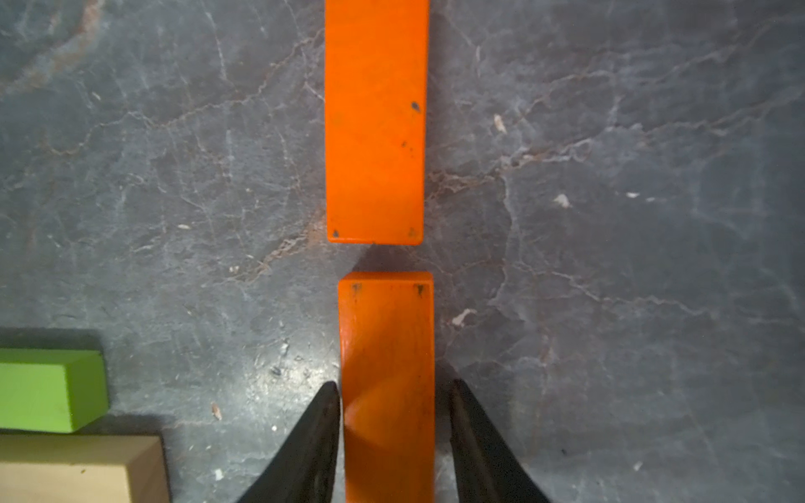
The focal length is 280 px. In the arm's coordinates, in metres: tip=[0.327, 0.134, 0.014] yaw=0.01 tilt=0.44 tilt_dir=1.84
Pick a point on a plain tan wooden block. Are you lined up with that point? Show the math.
Plain tan wooden block: at (85, 477)
Where the gripper would land: (397, 404)
Gap right in the picture ~ -0.115 m
Gap up in the picture ~ -0.032 m
Picture right, in the arm's axes = (cos(yaw), sin(yaw)) = (cos(0.01), sin(0.01)) = (1.000, 0.010)
Picture up, in the arm's axes = (-sin(yaw), cos(yaw)) = (-0.010, 1.000)
Move = gap right * picture right + gap up * picture up = -0.115 * (1.000, 0.010) + (-0.032) * (-0.010, 1.000) = (-0.115, -0.033) m
New position = tip + move = (0.327, 0.134) + (-0.115, -0.033) = (0.212, 0.101) m
Distance to move = sqrt((-0.115)**2 + (-0.033)**2) = 0.120 m
Lined up (within 0.02 m)? 0.120 >= 0.02, so no
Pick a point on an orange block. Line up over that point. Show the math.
Orange block: at (384, 301)
Where the gripper would land: (397, 404)
Gap right in the picture ~ -0.003 m
Gap up in the picture ~ 0.035 m
Picture right, in the arm's axes = (cos(yaw), sin(yaw)) = (cos(0.01), sin(0.01)) = (1.000, 0.010)
Picture up, in the arm's axes = (-sin(yaw), cos(yaw)) = (-0.010, 1.000)
Move = gap right * picture right + gap up * picture up = -0.003 * (1.000, 0.010) + 0.035 * (-0.010, 1.000) = (-0.003, 0.035) m
New position = tip + move = (0.327, 0.134) + (-0.003, 0.035) = (0.324, 0.169) m
Distance to move = sqrt((-0.003)**2 + 0.035**2) = 0.035 m
Lined up before moving (within 0.02 m)? 0.035 >= 0.02, so no
